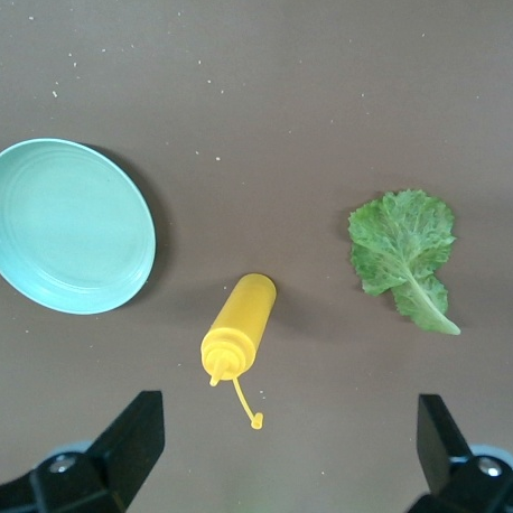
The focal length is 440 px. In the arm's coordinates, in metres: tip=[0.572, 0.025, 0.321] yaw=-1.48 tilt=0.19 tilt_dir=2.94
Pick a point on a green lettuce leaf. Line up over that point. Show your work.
Green lettuce leaf: pixel (401, 238)
Going straight down, the gripper lands at: (326, 214)
Offset right in the image ~ 0.080 m
Offset up in the image ~ -0.021 m
Image right, in the arm's axes = (cos(yaw), sin(yaw)) = (cos(-1.48), sin(-1.48)) = (0.091, -0.996)
Image up, in the arm's axes = (-sin(yaw), cos(yaw)) = (0.996, 0.091)
Move = offset right * image right + offset up * image up = 0.080 * (0.091, -0.996) + (-0.021) * (0.996, 0.091) = (-0.014, -0.082) m
Goal = tip + move = (0.572, 0.025) + (-0.014, -0.082) = (0.558, -0.057) m
Length of the move = sqrt((-0.014)**2 + (-0.082)**2) = 0.083 m
Lined up already (within 0.02 m)? 0.083 >= 0.02, so no
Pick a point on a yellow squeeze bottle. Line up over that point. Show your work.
Yellow squeeze bottle: pixel (229, 345)
Going straight down, the gripper lands at: (326, 214)
Offset right in the image ~ -0.076 m
Offset up in the image ~ -0.078 m
Image right, in the arm's axes = (cos(yaw), sin(yaw)) = (cos(-1.48), sin(-1.48)) = (0.091, -0.996)
Image up, in the arm's axes = (-sin(yaw), cos(yaw)) = (0.996, 0.091)
Move = offset right * image right + offset up * image up = -0.076 * (0.091, -0.996) + (-0.078) * (0.996, 0.091) = (-0.085, 0.069) m
Goal = tip + move = (0.572, 0.025) + (-0.085, 0.069) = (0.487, 0.094) m
Length of the move = sqrt((-0.085)**2 + 0.069**2) = 0.109 m
Lined up already (within 0.02 m)? 0.109 >= 0.02, so no
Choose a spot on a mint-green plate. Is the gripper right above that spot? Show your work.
Mint-green plate: pixel (65, 224)
Going straight down, the gripper lands at: (326, 214)
Offset right in the image ~ -0.295 m
Offset up in the image ~ -0.009 m
Image right, in the arm's axes = (cos(yaw), sin(yaw)) = (cos(-1.48), sin(-1.48)) = (0.091, -0.996)
Image up, in the arm's axes = (-sin(yaw), cos(yaw)) = (0.996, 0.091)
Move = offset right * image right + offset up * image up = -0.295 * (0.091, -0.996) + (-0.009) * (0.996, 0.091) = (-0.036, 0.293) m
Goal = tip + move = (0.572, 0.025) + (-0.036, 0.293) = (0.536, 0.318) m
Length of the move = sqrt((-0.036)**2 + 0.293**2) = 0.295 m
Lined up (within 0.02 m)? 0.295 >= 0.02, so no
